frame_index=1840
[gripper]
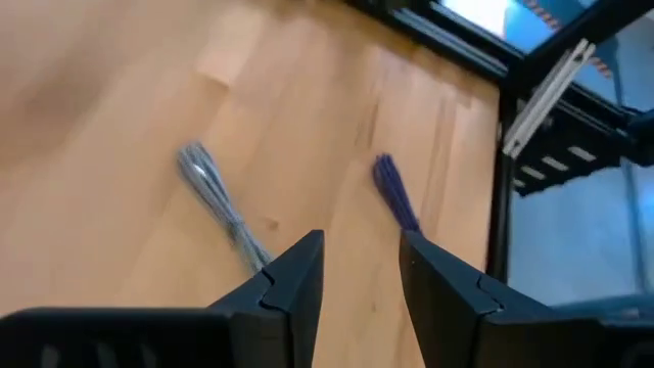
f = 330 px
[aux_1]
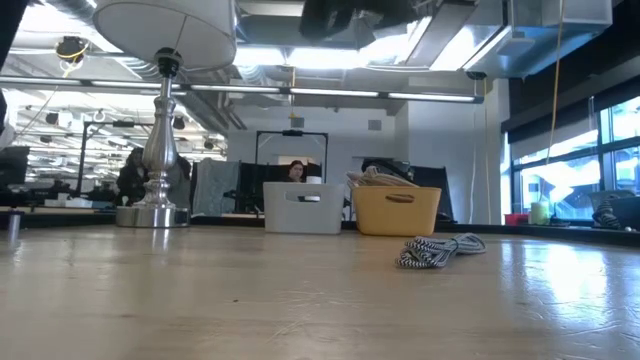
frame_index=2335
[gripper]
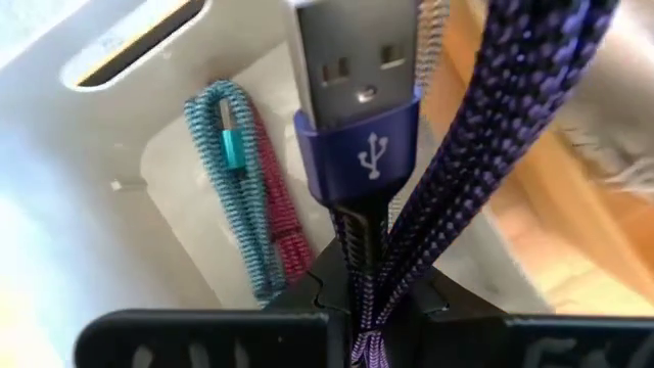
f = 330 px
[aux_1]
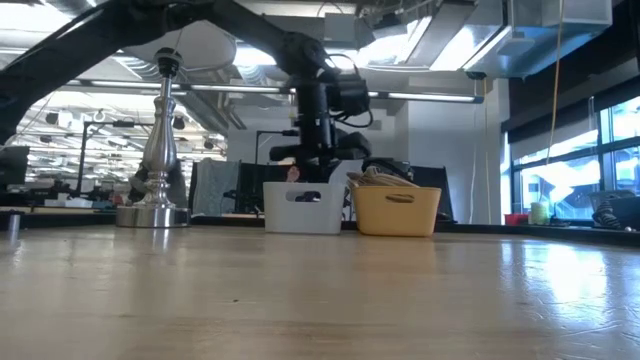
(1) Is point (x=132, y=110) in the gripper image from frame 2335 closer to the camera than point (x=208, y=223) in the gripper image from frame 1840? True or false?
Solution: True
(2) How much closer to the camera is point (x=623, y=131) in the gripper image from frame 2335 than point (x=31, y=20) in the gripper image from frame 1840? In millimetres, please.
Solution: 217 mm
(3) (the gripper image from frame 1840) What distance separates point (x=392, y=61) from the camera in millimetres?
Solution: Approximately 431 mm
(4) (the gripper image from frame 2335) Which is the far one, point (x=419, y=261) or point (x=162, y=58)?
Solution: Point (x=162, y=58)
